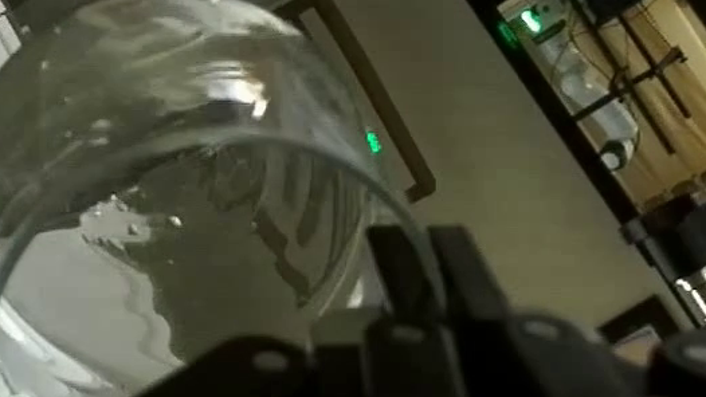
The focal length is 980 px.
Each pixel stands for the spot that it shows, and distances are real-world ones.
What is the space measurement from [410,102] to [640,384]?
70.69 inches

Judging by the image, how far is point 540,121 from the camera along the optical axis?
1.884 meters

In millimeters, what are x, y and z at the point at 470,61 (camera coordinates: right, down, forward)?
(220, -263, 1903)

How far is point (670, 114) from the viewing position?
2.263 metres

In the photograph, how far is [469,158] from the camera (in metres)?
1.894

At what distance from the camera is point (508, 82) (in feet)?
6.220

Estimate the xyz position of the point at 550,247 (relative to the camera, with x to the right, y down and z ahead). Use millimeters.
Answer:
(360, 89, 1874)

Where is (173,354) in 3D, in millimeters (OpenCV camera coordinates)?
(-35, 30, 188)

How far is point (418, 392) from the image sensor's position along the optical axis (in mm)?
112

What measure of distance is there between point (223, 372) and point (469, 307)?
0.039 metres

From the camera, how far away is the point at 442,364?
12.3 centimetres

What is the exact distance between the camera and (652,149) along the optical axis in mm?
2239

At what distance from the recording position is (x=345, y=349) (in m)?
0.133

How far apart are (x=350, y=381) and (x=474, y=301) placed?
0.080ft

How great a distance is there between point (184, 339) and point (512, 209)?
5.661 ft

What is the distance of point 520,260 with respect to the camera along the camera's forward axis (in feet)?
6.170
